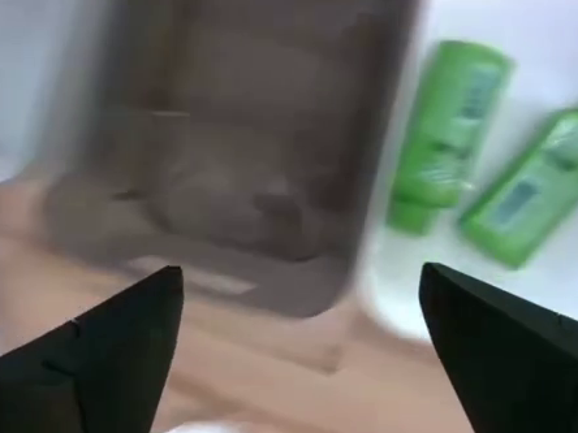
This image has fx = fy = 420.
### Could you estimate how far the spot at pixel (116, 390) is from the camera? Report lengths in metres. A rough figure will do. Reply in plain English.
Looking through the camera, the spot at pixel (116, 390) is about 0.07 m away.

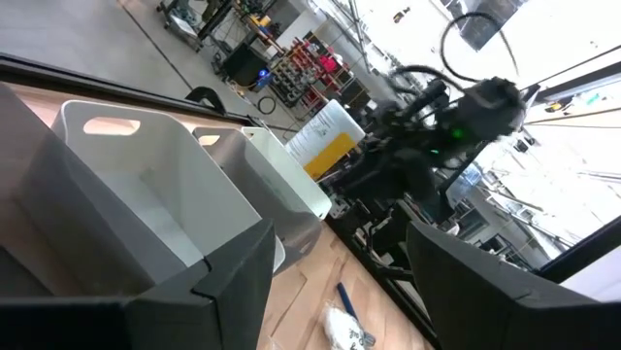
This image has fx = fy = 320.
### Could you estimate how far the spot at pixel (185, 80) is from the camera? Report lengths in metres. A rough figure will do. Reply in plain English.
Looking through the camera, the spot at pixel (185, 80) is about 2.93 m away.

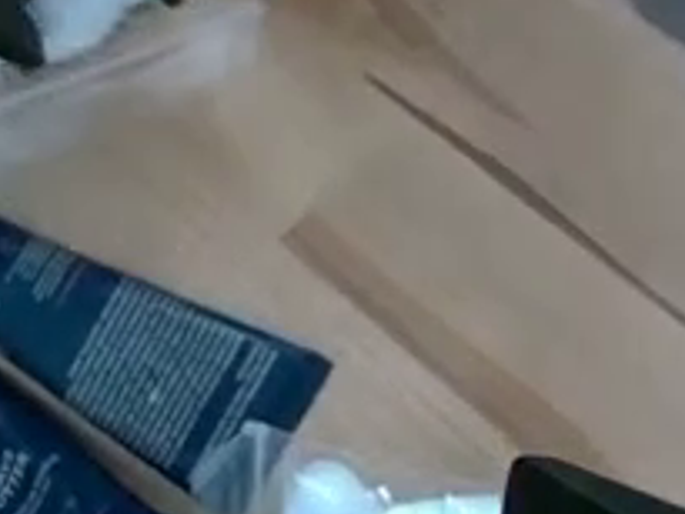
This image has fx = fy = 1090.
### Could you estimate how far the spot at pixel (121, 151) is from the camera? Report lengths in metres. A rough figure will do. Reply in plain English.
Looking through the camera, the spot at pixel (121, 151) is about 0.28 m away.

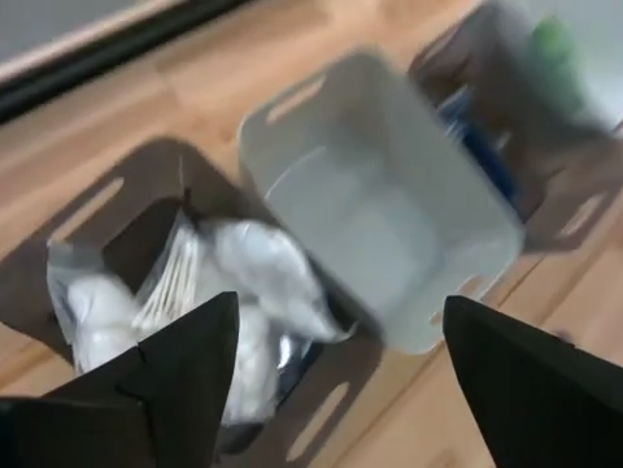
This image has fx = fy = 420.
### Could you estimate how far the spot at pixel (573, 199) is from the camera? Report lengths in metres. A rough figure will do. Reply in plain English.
Looking through the camera, the spot at pixel (573, 199) is about 0.45 m away.

